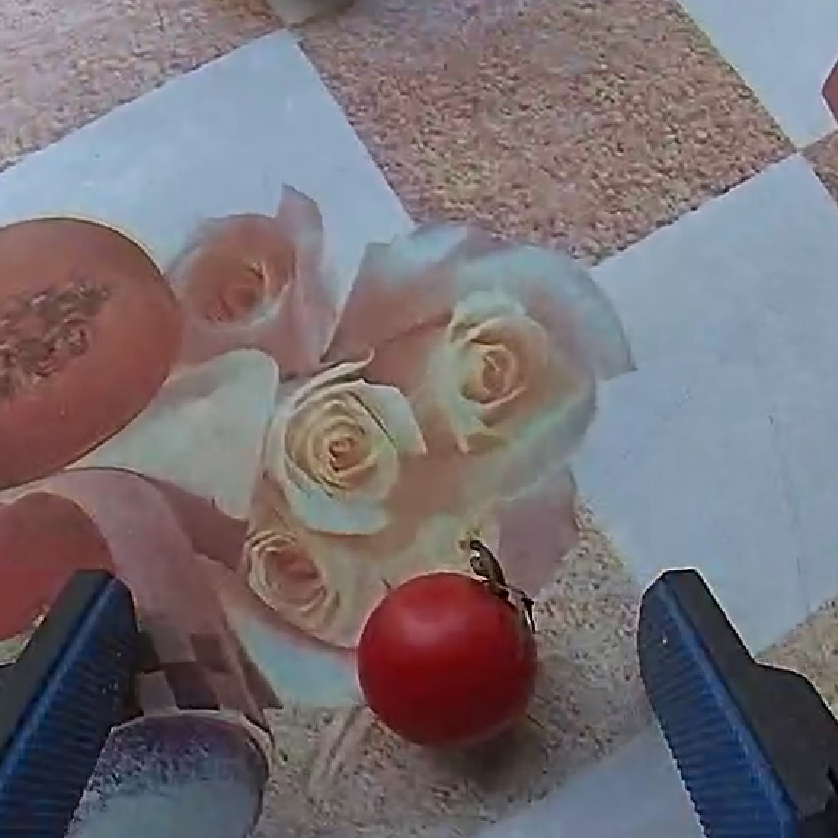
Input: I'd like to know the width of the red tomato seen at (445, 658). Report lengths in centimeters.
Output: 2.2
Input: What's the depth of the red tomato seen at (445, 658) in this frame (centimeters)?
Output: 10.2
